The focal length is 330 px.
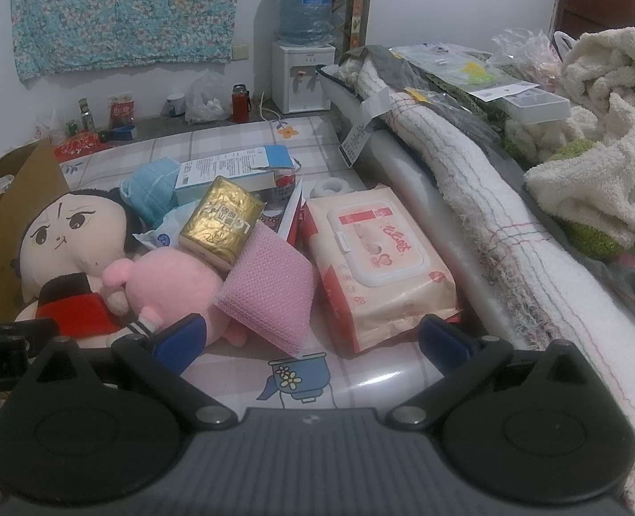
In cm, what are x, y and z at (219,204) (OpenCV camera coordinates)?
(-8.8, -4.8, 29.0)

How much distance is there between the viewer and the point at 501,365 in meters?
0.07

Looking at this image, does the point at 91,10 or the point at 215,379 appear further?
the point at 91,10

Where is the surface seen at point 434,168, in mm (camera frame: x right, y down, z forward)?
(133, -100, 353)

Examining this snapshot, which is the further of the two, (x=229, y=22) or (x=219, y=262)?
(x=229, y=22)

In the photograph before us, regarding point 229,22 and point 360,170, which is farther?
point 229,22

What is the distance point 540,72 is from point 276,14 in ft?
4.80

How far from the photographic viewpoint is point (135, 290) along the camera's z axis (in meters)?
0.24

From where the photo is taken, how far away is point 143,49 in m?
1.27

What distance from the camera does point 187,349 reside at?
11.2 cm

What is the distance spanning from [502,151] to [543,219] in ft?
0.39

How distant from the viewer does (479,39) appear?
1.70 metres

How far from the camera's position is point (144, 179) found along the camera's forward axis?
1.083ft

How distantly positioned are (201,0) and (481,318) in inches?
69.15

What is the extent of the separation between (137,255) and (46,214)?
11.4 centimetres

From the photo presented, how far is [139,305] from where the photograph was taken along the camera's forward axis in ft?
0.80

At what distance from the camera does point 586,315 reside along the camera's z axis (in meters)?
0.22

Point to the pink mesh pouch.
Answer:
(269,292)
